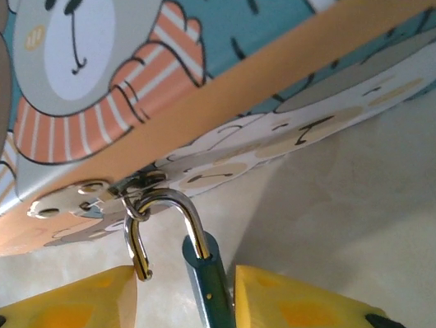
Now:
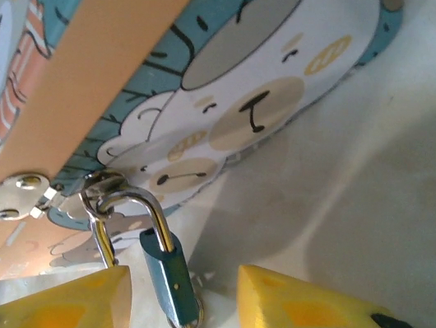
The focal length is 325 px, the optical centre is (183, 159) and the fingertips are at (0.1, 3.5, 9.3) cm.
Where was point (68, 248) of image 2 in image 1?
[71, 232]
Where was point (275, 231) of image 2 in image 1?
[318, 230]
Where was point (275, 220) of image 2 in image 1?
[320, 220]
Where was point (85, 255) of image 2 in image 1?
[81, 236]
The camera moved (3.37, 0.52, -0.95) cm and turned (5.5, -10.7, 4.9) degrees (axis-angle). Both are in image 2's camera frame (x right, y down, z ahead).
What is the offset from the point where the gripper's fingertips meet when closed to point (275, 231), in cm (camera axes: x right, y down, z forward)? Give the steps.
Match in image 1: (318, 230)
Lens distortion: small
With the camera's turn undone = (318, 230) rotated by (-5.5, 10.7, -4.9) degrees = (409, 257)
Shift in x = 409 - 275 = 134 px
Pixels from centre = 409 - 183 = 226 px
Depth = (focal length × move right - pixels from centre × move ahead) / shift = (325 × 3.37 - 226 × (-0.95)) / 134 = (1095.25 - (-214.7)) / 134 = 1309.95 / 134 = 9.8 cm
Right of the camera = (x - centre x) × depth / focal length = (275 - 183) × 9.8 / 325 = 2.8 cm
Down from the camera = (y - centre y) × depth / focal length = (231 - 159) × 9.8 / 325 = 2.2 cm
From the fingertips = (right, down, depth) - fingertips = (2.8, 2.2, 9.8) - (0.1, 3.5, 9.3) = (2.7, -1.3, 0.5) cm
If I closed now, would that point be between the fingertips? maybe
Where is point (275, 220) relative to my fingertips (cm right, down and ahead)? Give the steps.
Match in image 1: (320, 220)
Lens distortion: small
With the camera's turn undone = (320, 220) rotated by (-5.5, 10.7, -4.9) degrees = (410, 245)
Shift in x = 410 - 275 = 135 px
Pixels from centre = 410 - 183 = 227 px
Depth = (focal length × move right - pixels from centre × move ahead) / shift = (325 × 3.37 - 227 × (-0.95)) / 135 = (1095.25 - (-215.65)) / 135 = 1310.9 / 135 = 9.7 cm
Right of the camera = (x - centre x) × depth / focal length = (275 - 183) × 9.7 / 325 = 2.7 cm
Down from the camera = (y - centre y) × depth / focal length = (220 - 159) × 9.7 / 325 = 1.8 cm
From the fingertips = (right, down, depth) - fingertips = (2.7, 1.8, 9.7) - (0.1, 3.5, 9.3) = (2.6, -1.7, 0.4) cm
If I closed now, would that point be between the fingertips? maybe
